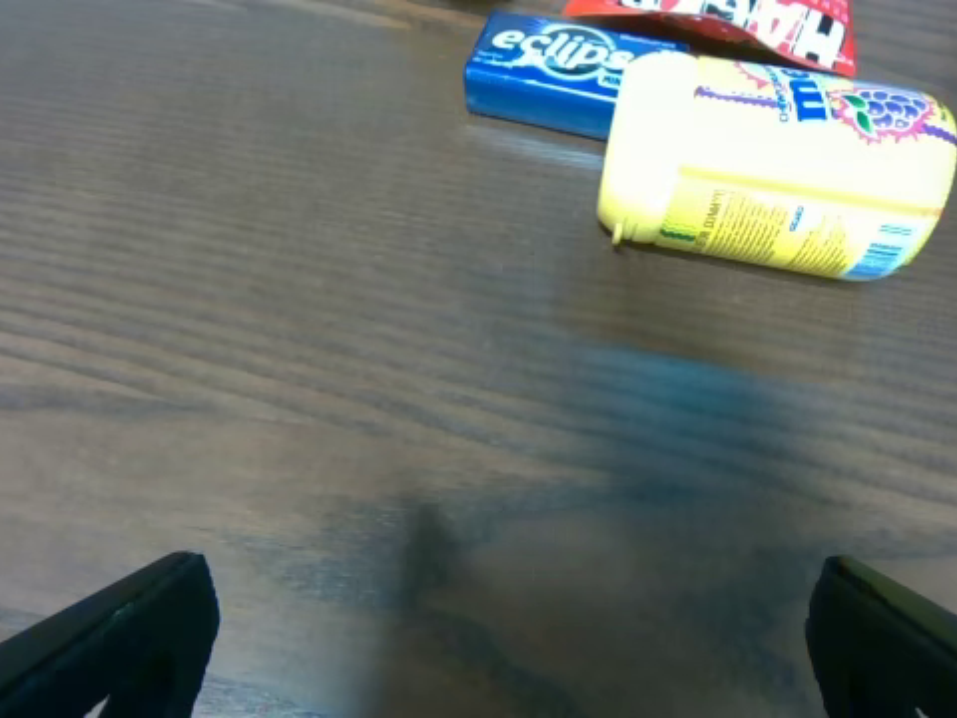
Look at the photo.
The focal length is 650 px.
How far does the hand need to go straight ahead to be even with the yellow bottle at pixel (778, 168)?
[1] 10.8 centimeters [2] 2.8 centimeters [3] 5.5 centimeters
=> 1
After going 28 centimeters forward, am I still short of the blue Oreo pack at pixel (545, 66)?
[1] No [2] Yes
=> 1
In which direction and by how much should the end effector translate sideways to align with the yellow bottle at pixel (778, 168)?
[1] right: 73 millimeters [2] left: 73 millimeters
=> 1
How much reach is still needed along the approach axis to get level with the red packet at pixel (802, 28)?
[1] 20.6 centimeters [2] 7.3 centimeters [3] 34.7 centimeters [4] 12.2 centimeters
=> 1
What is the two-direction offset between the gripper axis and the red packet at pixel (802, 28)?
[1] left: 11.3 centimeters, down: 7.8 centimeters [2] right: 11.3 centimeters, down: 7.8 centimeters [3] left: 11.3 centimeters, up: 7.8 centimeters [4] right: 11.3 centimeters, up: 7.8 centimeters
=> 4
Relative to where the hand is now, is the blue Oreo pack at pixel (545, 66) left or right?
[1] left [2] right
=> 2
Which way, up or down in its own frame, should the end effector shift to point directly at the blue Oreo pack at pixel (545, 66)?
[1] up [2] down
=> 1
